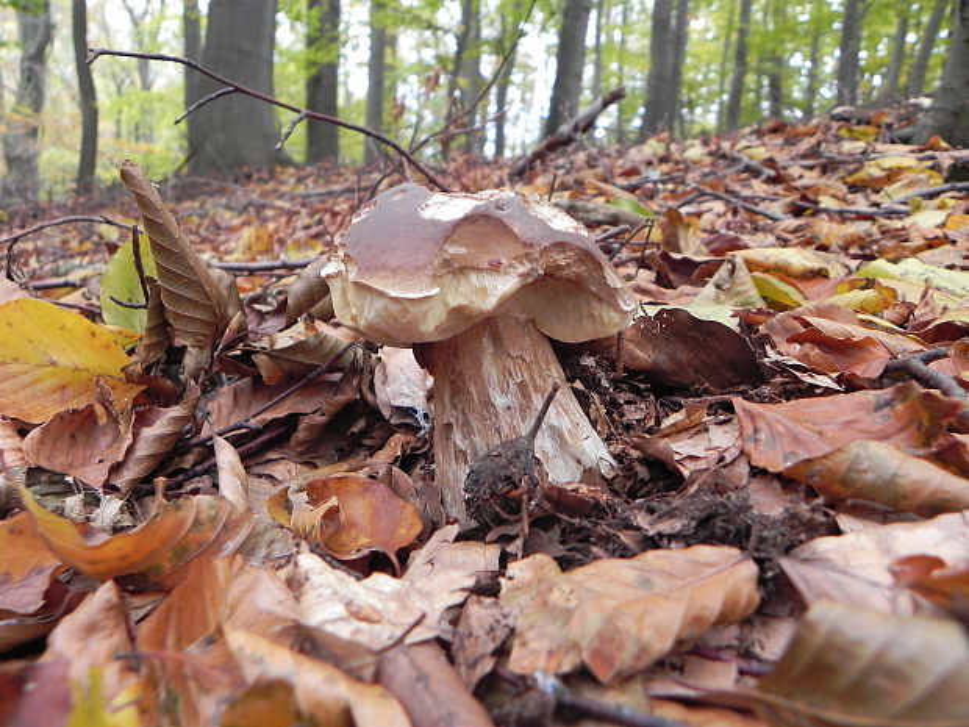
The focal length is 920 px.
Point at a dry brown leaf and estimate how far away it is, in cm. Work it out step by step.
Location: (624, 608)
Edge pixels: (518, 627), (755, 583)
Size in the image = sqrt((755 - 518)^2 + (627 - 583)^2) = 241 px
Real size: about 6.2 cm
Depth = focal length * real size / size in the image = 920 * 6.2 / 241 = 23.7 cm
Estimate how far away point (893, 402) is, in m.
0.292
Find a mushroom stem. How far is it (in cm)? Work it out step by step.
Location: (504, 405)
Edge pixels: (418, 344), (600, 482)
Size in the image = sqrt((600 - 418)^2 + (482 - 344)^2) = 228 px
Real size: about 8.2 cm
Depth = focal length * real size / size in the image = 920 * 8.2 / 228 = 33.1 cm
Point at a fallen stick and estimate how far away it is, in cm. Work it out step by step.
Location: (569, 132)
Edge pixels: (511, 175), (624, 88)
Size in the image = sqrt((624 - 511)^2 + (175 - 88)^2) = 143 px
Real size: about 14.0 cm
Depth = focal length * real size / size in the image = 920 * 14.0 / 143 = 90.1 cm
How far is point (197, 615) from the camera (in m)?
0.251
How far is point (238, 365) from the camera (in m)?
0.421
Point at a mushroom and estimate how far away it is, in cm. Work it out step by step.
Location: (482, 316)
Edge pixels: (391, 191), (597, 482)
Size in the image = sqrt((597 - 391)^2 + (482 - 191)^2) = 357 px
Real size: about 11.7 cm
Depth = focal length * real size / size in the image = 920 * 11.7 / 357 = 30.2 cm
